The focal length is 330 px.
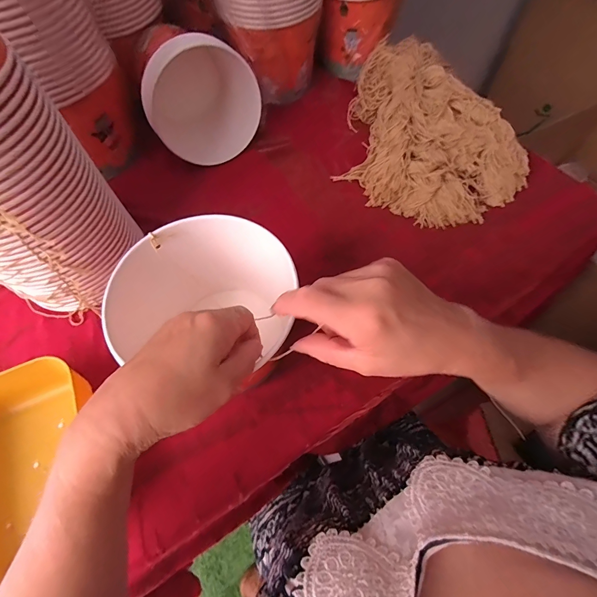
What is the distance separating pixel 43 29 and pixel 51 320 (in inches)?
13.07

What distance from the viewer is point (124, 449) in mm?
180

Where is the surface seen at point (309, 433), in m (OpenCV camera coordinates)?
(0.012, 0.148, 0.362)

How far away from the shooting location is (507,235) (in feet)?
1.585

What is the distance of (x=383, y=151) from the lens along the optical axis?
1.647 ft

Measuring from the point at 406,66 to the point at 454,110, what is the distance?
0.111m

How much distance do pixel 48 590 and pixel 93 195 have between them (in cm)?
35.7

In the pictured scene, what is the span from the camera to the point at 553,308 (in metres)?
0.645

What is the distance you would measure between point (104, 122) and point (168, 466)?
0.486 meters

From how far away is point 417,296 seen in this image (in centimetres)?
23.0

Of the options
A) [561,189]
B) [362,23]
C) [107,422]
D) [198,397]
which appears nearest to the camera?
[107,422]

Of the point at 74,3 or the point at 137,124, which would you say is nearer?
the point at 74,3

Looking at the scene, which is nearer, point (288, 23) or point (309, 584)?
point (309, 584)

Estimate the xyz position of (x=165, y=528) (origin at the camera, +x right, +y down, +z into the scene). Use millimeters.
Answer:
(-131, 226, 325)

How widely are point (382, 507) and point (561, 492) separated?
0.124 metres

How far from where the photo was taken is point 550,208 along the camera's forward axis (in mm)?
485

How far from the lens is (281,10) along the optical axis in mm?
490

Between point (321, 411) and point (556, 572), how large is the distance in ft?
0.726

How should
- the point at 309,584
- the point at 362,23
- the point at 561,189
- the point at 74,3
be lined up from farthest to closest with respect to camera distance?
the point at 362,23
the point at 561,189
the point at 74,3
the point at 309,584

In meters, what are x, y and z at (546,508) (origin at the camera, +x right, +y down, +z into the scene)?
(0.158, 0.134, 0.212)

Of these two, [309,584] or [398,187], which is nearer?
[309,584]

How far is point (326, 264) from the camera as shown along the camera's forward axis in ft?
1.627

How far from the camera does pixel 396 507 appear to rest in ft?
0.853
